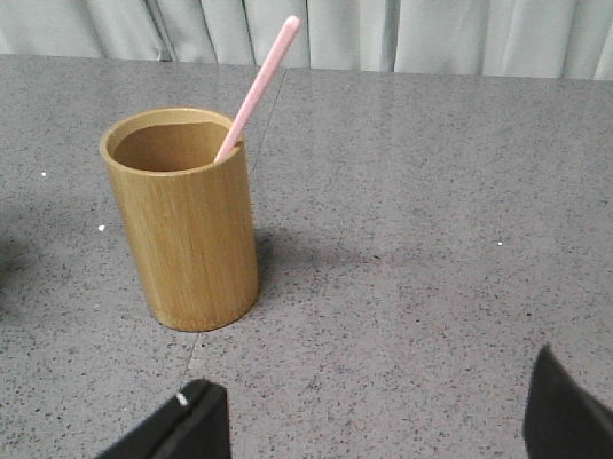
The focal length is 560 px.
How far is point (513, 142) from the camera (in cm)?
61.0
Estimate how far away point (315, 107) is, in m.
0.657
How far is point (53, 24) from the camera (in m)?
0.713
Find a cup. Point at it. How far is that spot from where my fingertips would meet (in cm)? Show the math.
Where the fingertips would meet: at (377, 416), depth ≈ 11.7 cm
Cup: at (185, 205), depth ≈ 32.6 cm
Ahead = object depth - fingertip depth = 32.6 - 11.7 = 20.9 cm
Right of the fingertips ≈ -10.6 cm
Down from the fingertips ≈ -6.4 cm
Total distance = sqrt(ahead^2 + right^2 + down^2) = sqrt(20.9^2 + (-10.6)^2 + (-6.4)^2) = 24.3 cm
